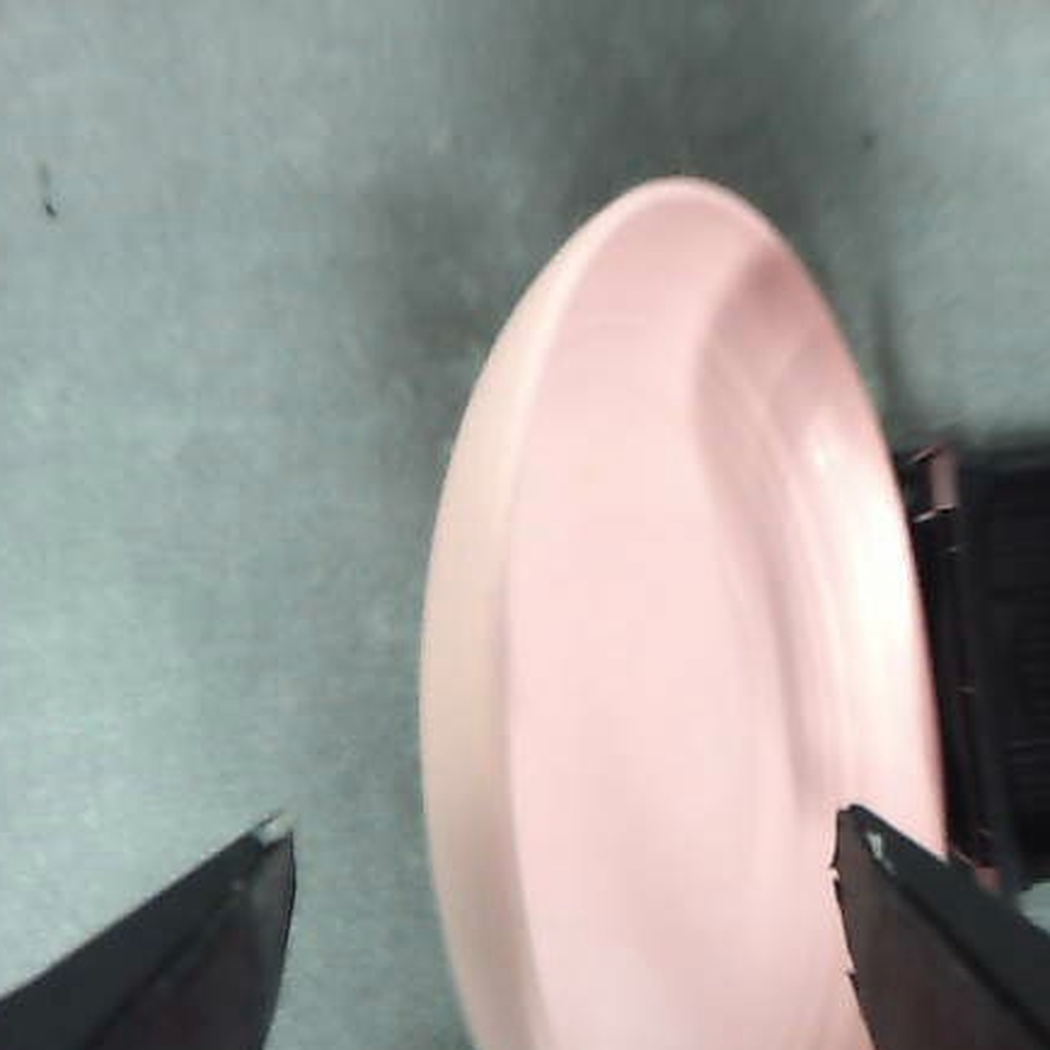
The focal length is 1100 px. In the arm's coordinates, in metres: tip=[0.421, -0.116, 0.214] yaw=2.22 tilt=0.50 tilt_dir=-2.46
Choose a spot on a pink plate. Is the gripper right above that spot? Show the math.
Pink plate: at (676, 664)
Where the gripper would land: (582, 807)
Gap right in the image ~ 0.020 m
Gap up in the image ~ 0.028 m
Image right, in the arm's axes = (cos(yaw), sin(yaw)) = (cos(2.22), sin(2.22)) = (-0.605, 0.797)
Image up, in the arm's axes = (-sin(yaw), cos(yaw)) = (-0.797, -0.605)
Move = gap right * image right + gap up * image up = 0.020 * (-0.605, 0.797) + 0.028 * (-0.797, -0.605) = (-0.034, -0.001) m
Target = tip + move = (0.421, -0.116) + (-0.034, -0.001) = (0.387, -0.117) m
Distance to move = sqrt((-0.034)**2 + (-0.001)**2) = 0.034 m
Lined up (within 0.02 m)? 0.034 >= 0.02, so no
